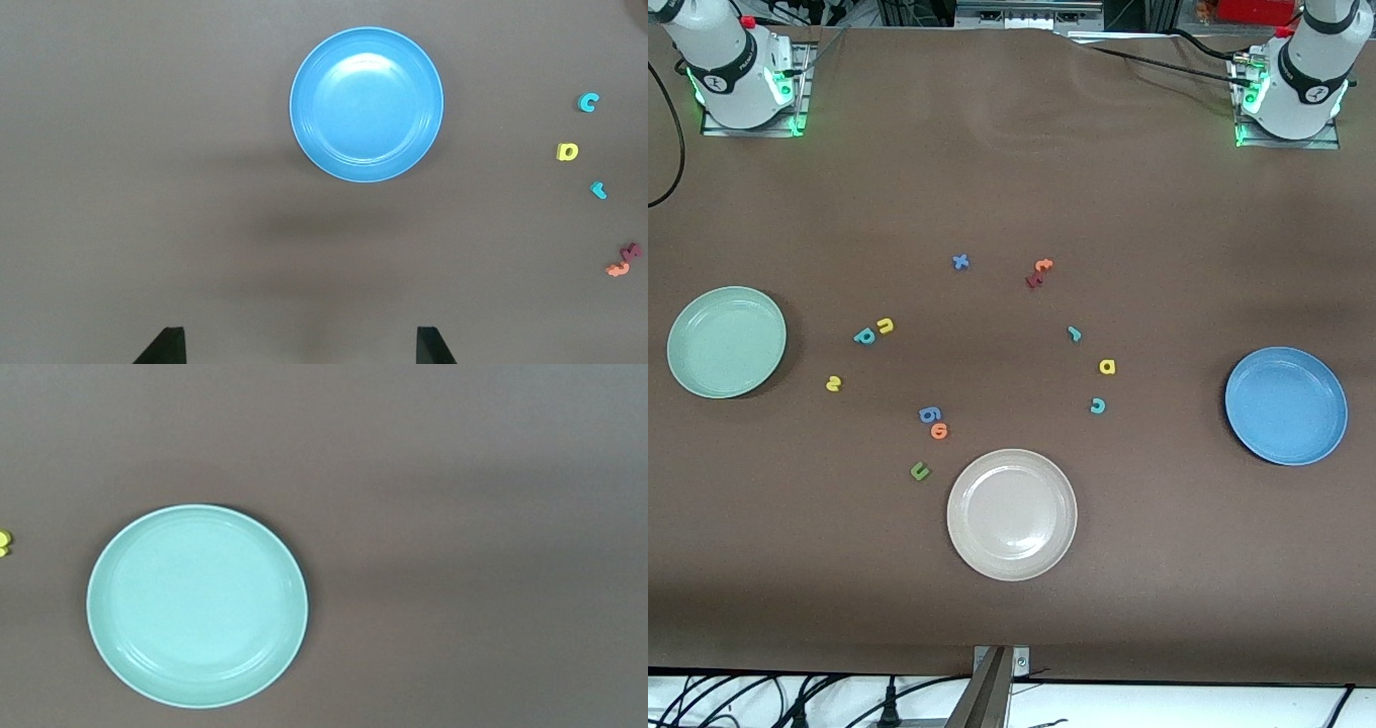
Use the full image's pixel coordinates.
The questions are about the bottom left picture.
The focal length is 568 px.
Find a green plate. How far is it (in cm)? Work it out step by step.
Position in the image: (198, 606)
Edge pixels: (87, 607), (309, 607)
Span in pixels = 309 - 87 = 222 px
True span: about 19.9 cm
Depth = focal length * true span / span in pixels = 568 * 19.9 / 222 = 50.9 cm
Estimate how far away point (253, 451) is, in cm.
49.7
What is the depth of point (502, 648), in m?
0.56
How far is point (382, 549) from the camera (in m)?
0.53
